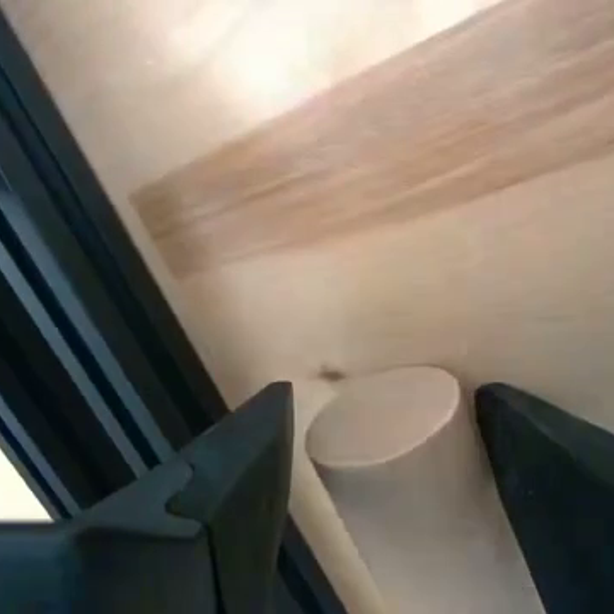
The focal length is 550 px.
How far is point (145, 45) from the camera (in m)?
0.103
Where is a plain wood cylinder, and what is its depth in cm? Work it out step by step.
Pixel: (393, 444)
Edge pixels: (346, 525), (490, 475)
Span in pixels = √((490 - 346)² + (525 - 475)²) = 152 px
Physical span ≈ 2.8 cm
Depth = focal length · physical span / span in pixels = 550 · 2.8 / 152 = 10.1 cm
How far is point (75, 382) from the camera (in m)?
0.146
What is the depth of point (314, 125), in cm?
9.7
